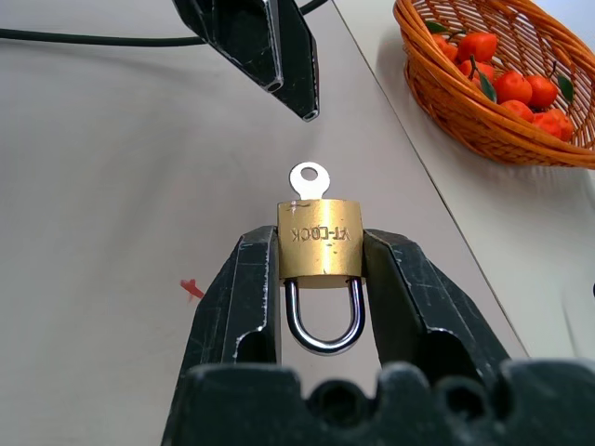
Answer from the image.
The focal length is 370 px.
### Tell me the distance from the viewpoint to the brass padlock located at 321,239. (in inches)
The brass padlock located at 321,239 sits about 3.8 in away.

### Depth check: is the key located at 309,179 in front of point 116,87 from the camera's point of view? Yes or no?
Yes.

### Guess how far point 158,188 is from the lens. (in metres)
Maybe 0.213 m.

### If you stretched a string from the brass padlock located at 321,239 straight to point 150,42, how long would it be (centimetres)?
My estimate is 24.3 cm.

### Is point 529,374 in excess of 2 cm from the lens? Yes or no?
Yes.

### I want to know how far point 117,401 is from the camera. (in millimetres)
The depth is 155 mm.

